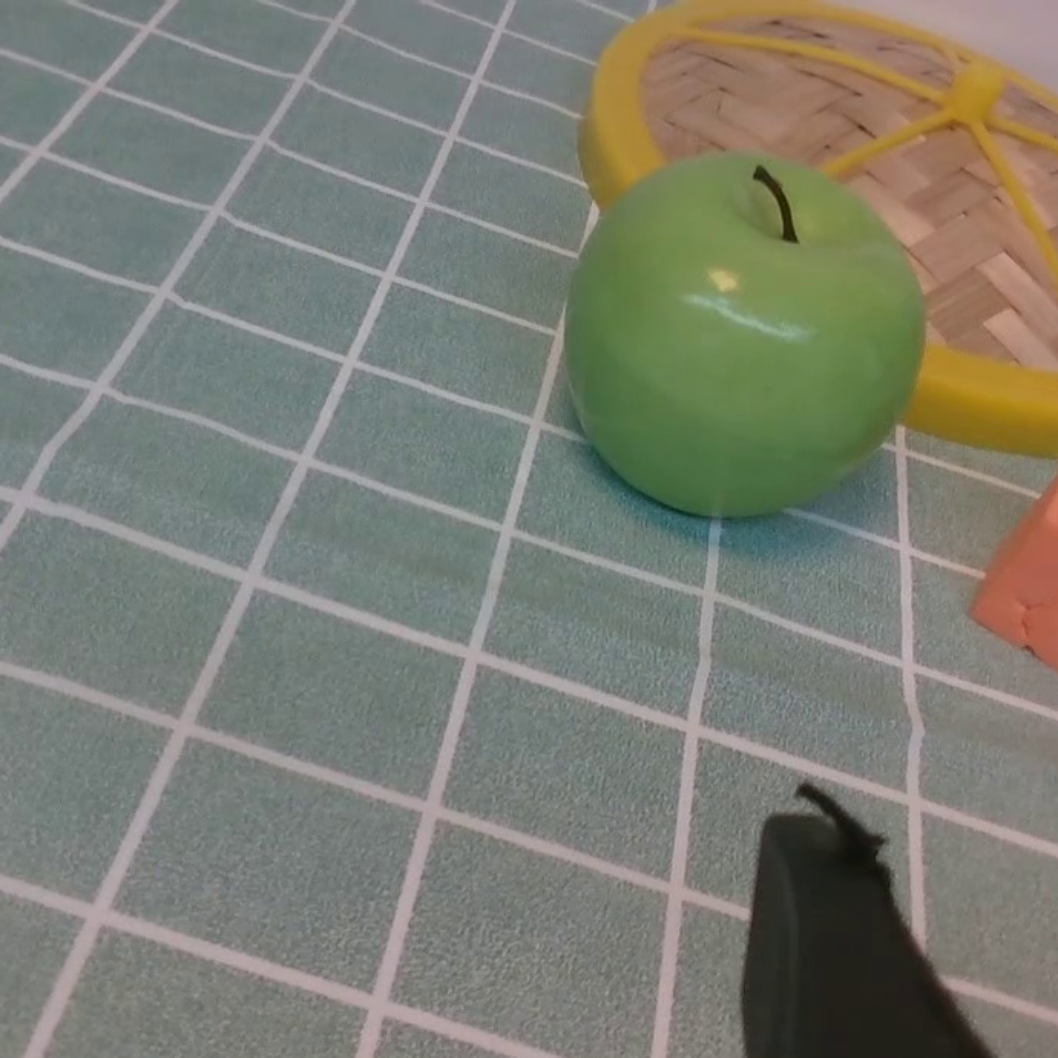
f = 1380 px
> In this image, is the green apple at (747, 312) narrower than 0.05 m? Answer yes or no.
No.
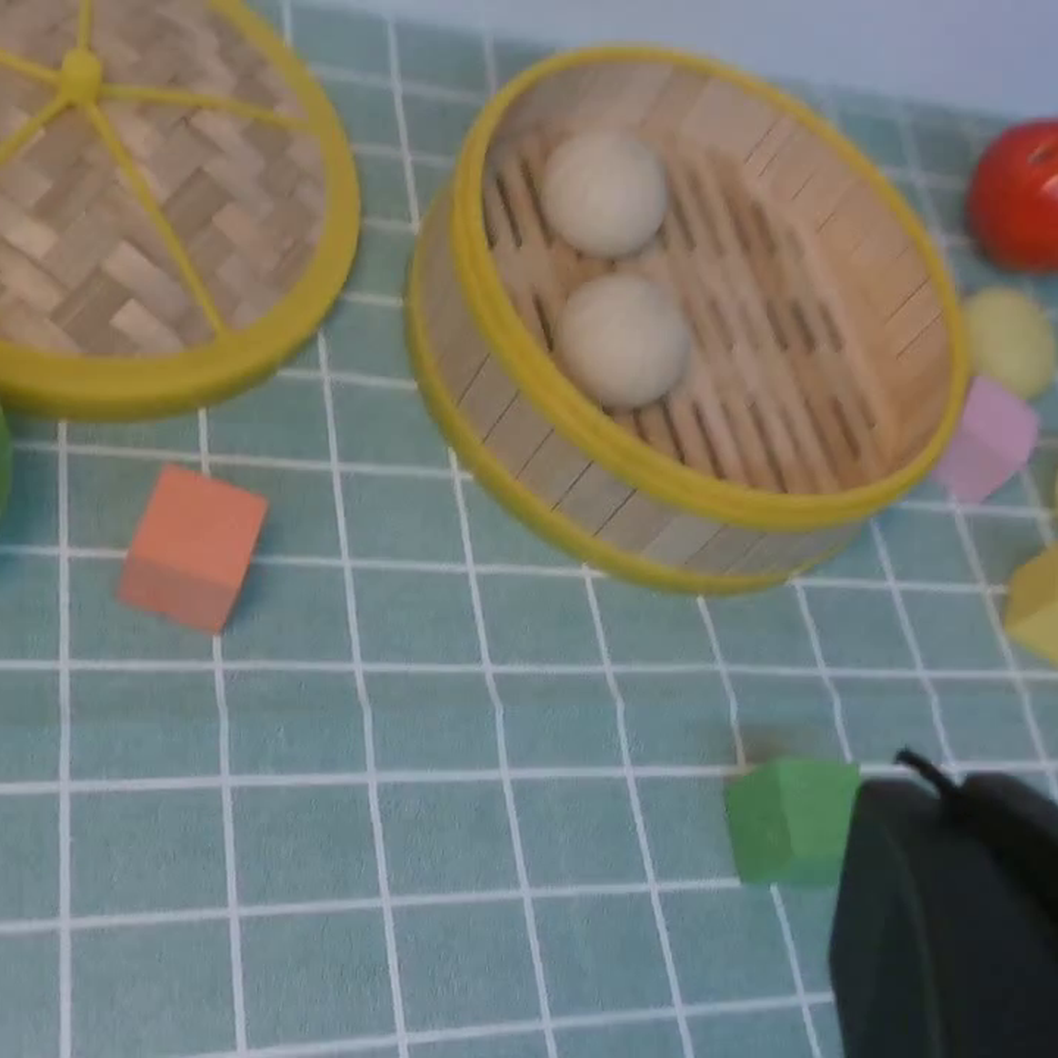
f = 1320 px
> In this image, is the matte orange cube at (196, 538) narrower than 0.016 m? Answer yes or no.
No.
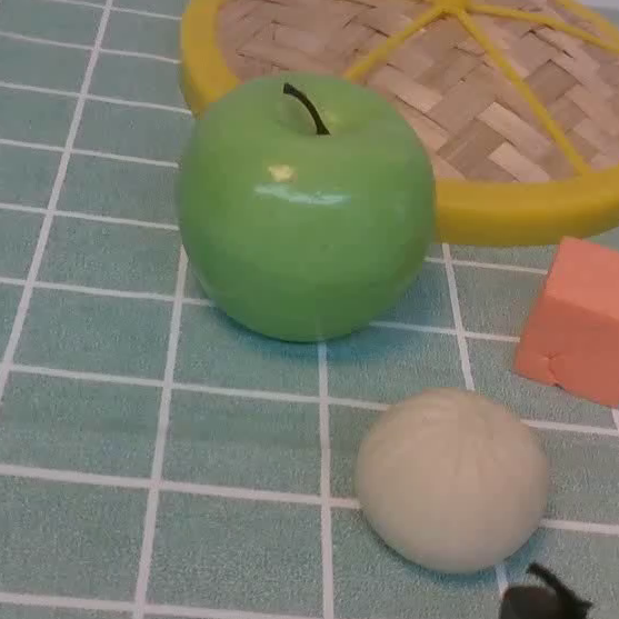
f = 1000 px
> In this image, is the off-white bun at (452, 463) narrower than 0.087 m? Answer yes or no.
Yes.
